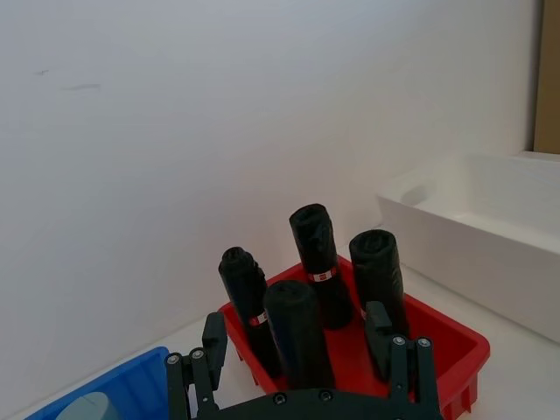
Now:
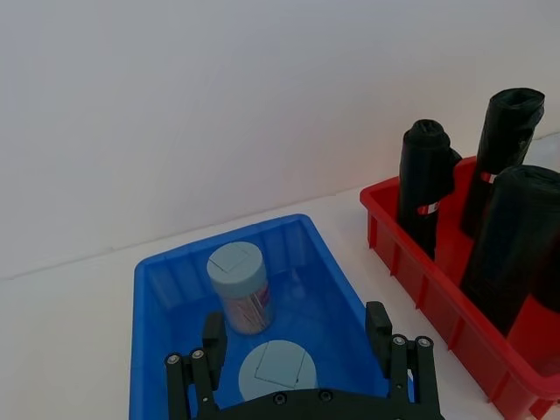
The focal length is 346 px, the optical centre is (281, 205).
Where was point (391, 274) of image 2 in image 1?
[256, 383]
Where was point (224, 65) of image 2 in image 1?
[77, 227]
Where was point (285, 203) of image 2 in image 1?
[171, 331]
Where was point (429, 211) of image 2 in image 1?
[260, 321]
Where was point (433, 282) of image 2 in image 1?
[264, 389]
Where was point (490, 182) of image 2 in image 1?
[315, 281]
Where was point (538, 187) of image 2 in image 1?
[284, 300]
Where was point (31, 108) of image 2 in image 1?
out of view
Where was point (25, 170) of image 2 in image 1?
out of view
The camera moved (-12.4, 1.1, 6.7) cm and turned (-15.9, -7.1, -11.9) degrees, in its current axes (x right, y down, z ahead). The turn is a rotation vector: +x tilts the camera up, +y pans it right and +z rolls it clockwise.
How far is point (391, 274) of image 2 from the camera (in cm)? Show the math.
In image 1: (256, 383)
Lens distortion: small
With the camera's turn undone = (256, 383) rotated by (15.9, 7.1, 11.9) degrees = (276, 270)
Parallax in x = 276 - 391 = -115 px
Pixels from centre = 276 - 281 = -5 px
Depth = (focal length * move right - pixels from centre * move ahead) / parallax = (346 * (-12.4) - (-5) * 6.7) / (-115) = (-4290.4 - (-33.5)) / (-115) = -4256.9 / (-115) = 37.0 cm
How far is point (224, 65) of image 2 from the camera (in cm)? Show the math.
In image 1: (77, 227)
Lens distortion: small
With the camera's turn undone = (77, 227) rotated by (15.9, 7.1, 11.9) degrees = (135, 94)
Parallax in x = 135 - 224 = -89 px
Pixels from centre = 135 - 281 = -146 px
Depth = (focal length * move right - pixels from centre * move ahead) / parallax = (346 * (-12.4) - (-146) * 6.7) / (-89) = (-4290.4 - (-978.2)) / (-89) = -3312.2 / (-89) = 37.2 cm
